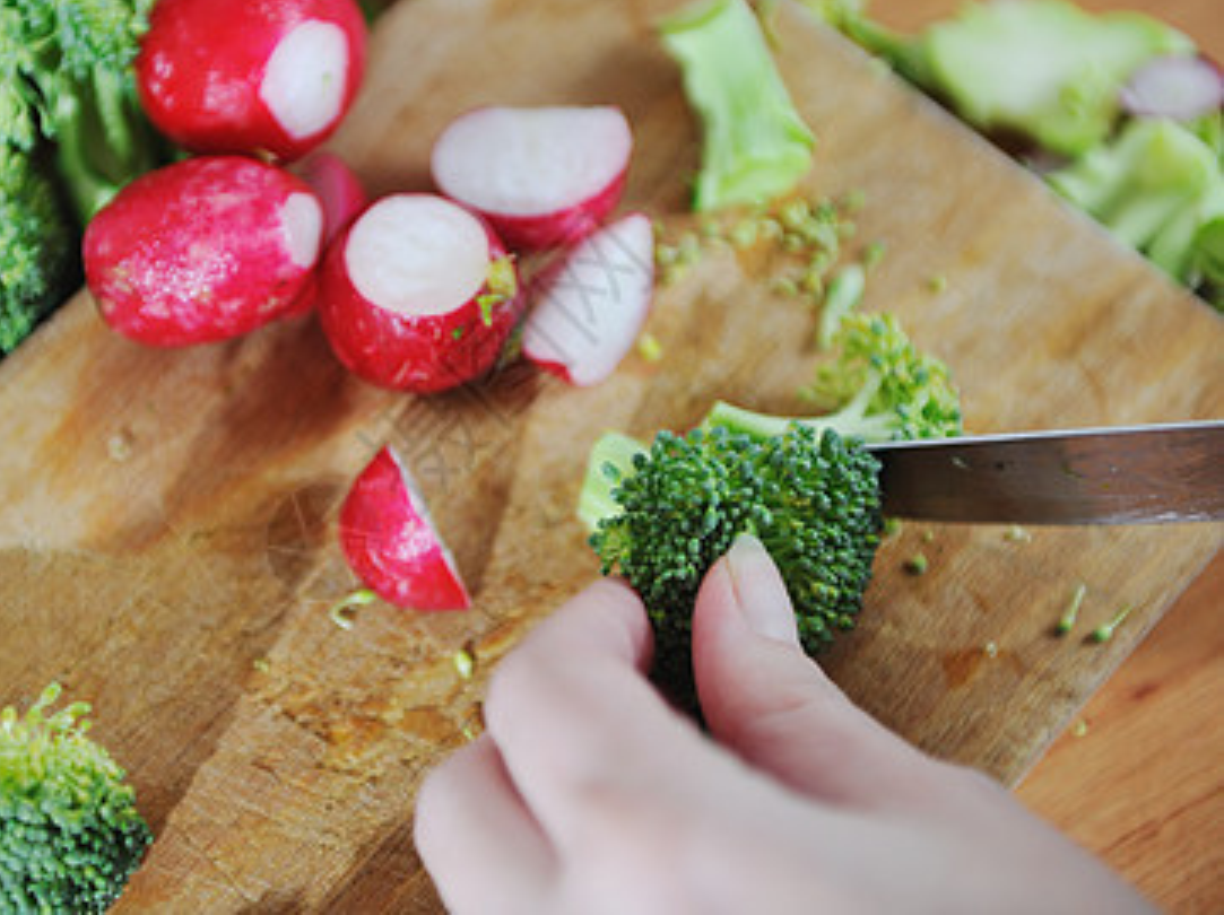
the green vegetable scraps at pixel (737, 103) depth from viewpoint: 0.352 m.
the red radish at pixel (201, 249) depth from viewpoint: 0.318 m.
the broccoli head at pixel (730, 503) depth from viewpoint: 0.299 m.
pixel (527, 299) depth from viewpoint: 0.341 m.
